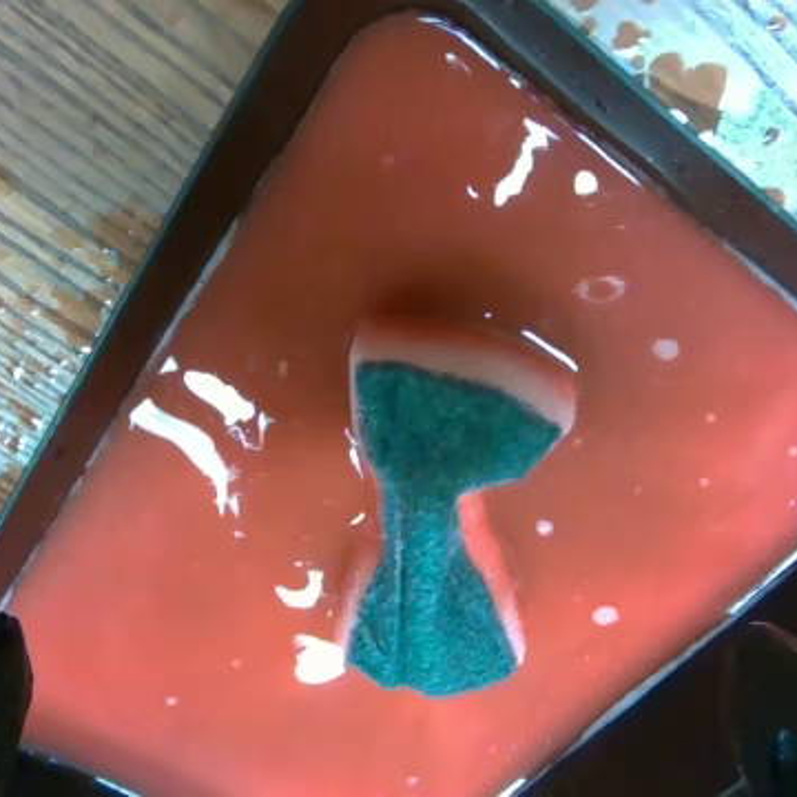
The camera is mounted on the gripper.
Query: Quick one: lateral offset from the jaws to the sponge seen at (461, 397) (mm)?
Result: right by 18 mm
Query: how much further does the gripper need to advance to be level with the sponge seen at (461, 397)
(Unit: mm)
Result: 66 mm
